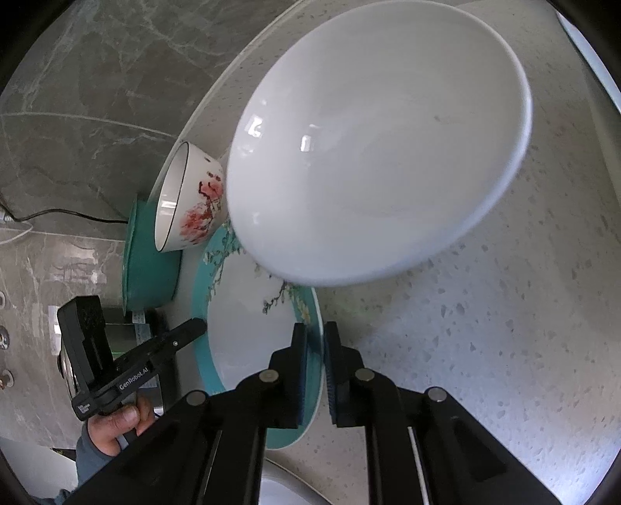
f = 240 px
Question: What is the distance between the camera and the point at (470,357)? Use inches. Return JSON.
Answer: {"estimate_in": 3.1}

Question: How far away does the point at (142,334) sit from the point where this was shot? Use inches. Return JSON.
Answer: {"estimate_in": 12.4}

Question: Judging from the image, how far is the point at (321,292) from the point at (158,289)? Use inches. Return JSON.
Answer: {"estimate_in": 12.0}

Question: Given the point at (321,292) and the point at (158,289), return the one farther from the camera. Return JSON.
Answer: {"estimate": "point at (158,289)"}

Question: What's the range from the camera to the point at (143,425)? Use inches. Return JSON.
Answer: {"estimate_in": 6.5}

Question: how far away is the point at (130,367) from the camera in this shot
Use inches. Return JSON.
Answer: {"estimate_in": 6.5}

